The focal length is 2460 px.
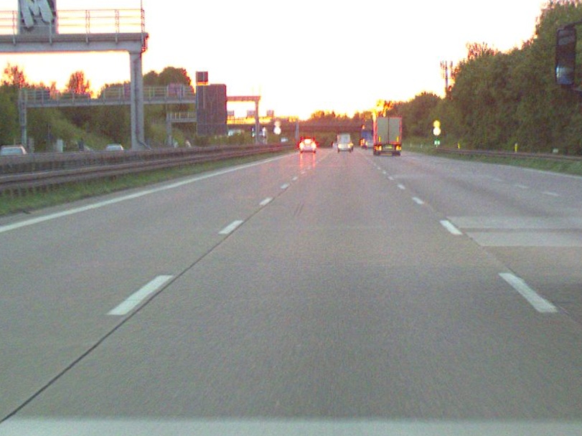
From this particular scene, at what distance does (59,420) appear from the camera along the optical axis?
1292 centimetres

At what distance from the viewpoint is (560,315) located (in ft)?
68.1

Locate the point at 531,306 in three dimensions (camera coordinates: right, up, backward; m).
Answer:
(2.13, -0.78, -21.72)

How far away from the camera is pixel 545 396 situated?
46.9ft

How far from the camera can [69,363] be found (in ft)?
53.0

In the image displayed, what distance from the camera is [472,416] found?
13155 millimetres

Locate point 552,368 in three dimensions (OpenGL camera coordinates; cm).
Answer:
(170, -97, -1591)

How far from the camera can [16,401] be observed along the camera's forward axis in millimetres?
13930

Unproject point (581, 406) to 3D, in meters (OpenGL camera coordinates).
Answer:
(1.62, -1.05, -13.72)

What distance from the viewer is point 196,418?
513 inches

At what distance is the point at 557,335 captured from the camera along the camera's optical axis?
18687 millimetres

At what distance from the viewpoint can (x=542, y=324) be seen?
19.8m
